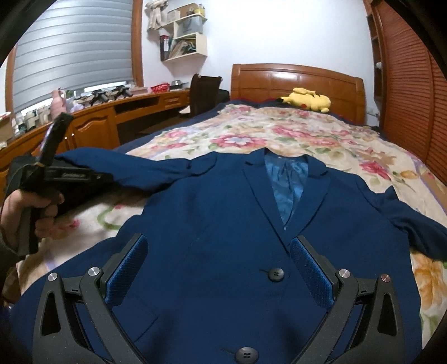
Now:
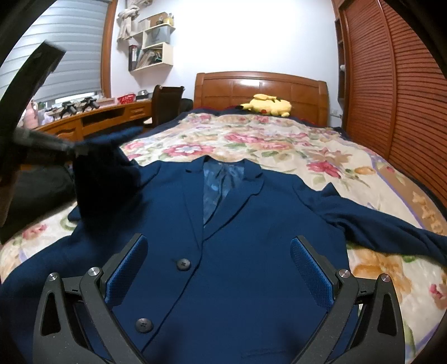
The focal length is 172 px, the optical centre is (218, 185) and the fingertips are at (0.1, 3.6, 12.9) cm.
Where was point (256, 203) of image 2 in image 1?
[330, 202]
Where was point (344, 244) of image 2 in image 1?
[408, 249]
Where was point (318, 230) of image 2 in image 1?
[386, 233]
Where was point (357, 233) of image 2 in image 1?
[417, 238]
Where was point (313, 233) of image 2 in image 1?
[382, 236]
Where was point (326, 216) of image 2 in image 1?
[393, 220]
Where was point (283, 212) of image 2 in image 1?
[356, 214]
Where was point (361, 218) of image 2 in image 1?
[418, 223]
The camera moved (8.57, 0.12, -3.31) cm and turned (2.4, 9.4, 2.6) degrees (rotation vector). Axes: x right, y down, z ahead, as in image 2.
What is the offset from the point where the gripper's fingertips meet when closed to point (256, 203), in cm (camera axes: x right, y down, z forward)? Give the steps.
In image 1: (330, 202)
Lens distortion: too large to triangulate
Estimated depth ≈ 32.3 cm
Right of the camera = (x - centre x) · depth / focal length = (256 - 218) · 32.3 / 172 = 7.1 cm
Down from the camera = (y - centre y) · depth / focal length = (203 - 185) · 32.3 / 172 = 3.4 cm
Offset = (right, down, depth) - fingertips = (7.1, 3.4, 32.3) - (0.1, 3.6, 12.9) = (7.0, -0.2, 19.4) cm
Between the fingers? no
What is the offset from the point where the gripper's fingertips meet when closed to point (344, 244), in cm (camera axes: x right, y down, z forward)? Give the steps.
In image 1: (408, 249)
Lens distortion: too large to triangulate
Estimated depth ≈ 20.0 cm
Right of the camera ≈ 19.2 cm
Down from the camera ≈ 9.1 cm
Offset = (right, down, depth) - fingertips = (19.2, 9.1, 20.0) - (0.1, 3.6, 12.9) = (19.1, 5.5, 7.1) cm
Between the fingers? no
